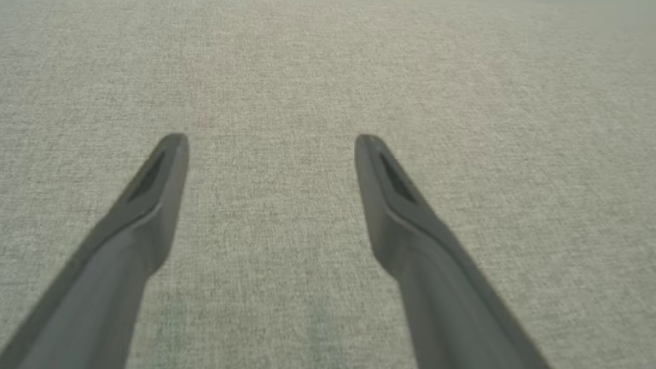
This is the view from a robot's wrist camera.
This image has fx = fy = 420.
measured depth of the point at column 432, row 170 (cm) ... 19.9
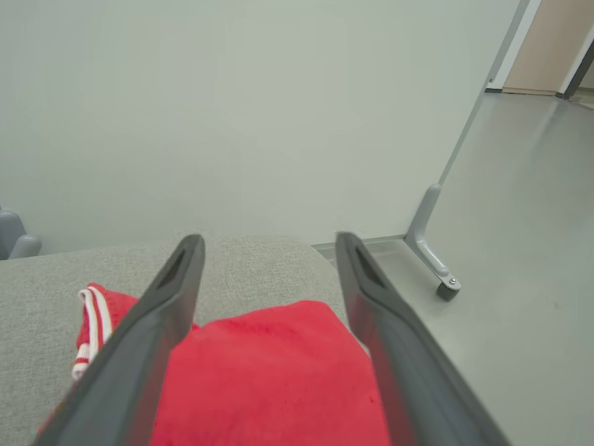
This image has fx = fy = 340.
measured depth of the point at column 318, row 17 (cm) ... 51.4
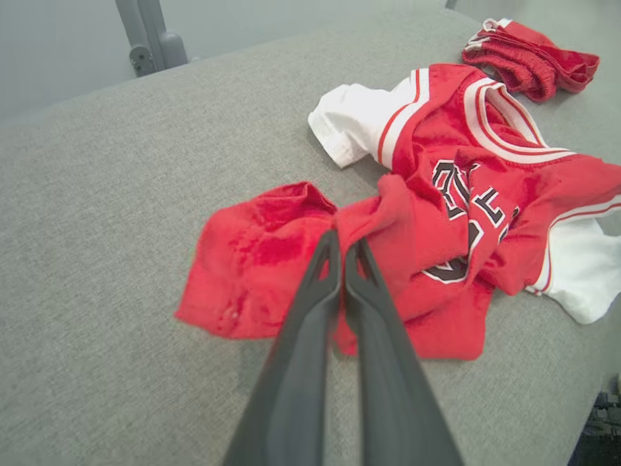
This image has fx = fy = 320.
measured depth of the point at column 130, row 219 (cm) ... 20.1
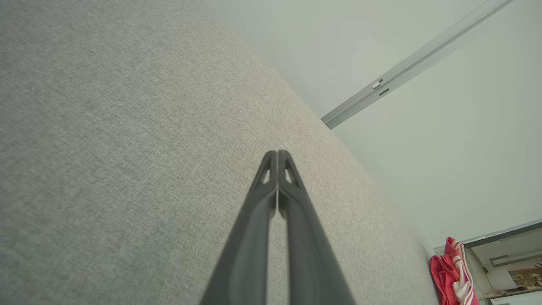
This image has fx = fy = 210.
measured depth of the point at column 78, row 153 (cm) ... 12.2
